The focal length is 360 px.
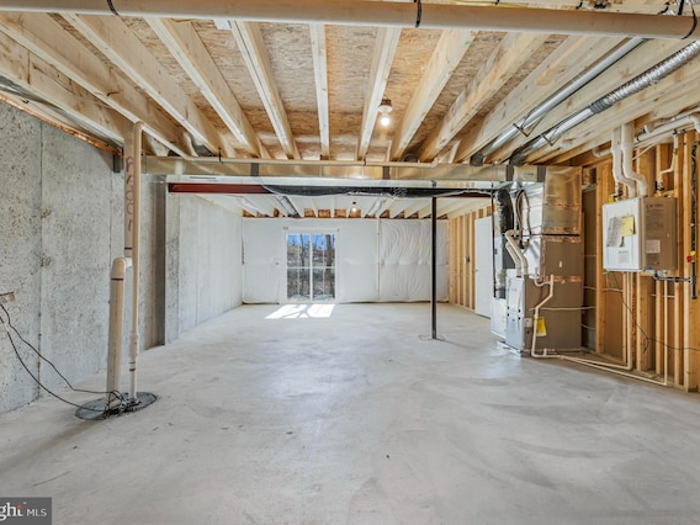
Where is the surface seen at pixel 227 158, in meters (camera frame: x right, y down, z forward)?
(-1.27, -1.08, 3.76)

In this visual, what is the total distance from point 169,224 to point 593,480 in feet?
15.9

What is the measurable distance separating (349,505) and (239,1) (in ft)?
7.08

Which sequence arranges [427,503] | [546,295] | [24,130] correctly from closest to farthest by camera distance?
[427,503] < [24,130] < [546,295]

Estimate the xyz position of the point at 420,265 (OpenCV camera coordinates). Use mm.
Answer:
(1846, 80, 9171)

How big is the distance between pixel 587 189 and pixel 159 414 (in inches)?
193

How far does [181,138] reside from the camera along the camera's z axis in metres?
3.62

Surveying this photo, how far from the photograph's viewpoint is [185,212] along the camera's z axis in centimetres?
565

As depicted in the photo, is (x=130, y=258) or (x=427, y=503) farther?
(x=130, y=258)

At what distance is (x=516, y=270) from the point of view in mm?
4241

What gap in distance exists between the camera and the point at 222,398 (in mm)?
2888

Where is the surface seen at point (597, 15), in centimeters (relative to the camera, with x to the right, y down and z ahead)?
(101, -101, 142)

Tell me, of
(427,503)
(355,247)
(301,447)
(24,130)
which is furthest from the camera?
(355,247)

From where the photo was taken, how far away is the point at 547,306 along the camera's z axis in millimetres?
4091

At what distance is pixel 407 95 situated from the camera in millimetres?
2910

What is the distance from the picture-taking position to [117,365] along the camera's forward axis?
2608mm

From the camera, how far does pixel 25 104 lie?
262 cm

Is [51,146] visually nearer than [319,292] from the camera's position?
Yes

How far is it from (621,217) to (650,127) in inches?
30.2

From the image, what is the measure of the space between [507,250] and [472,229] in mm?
3385

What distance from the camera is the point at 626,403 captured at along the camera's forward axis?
105 inches

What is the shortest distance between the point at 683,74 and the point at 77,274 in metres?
4.75
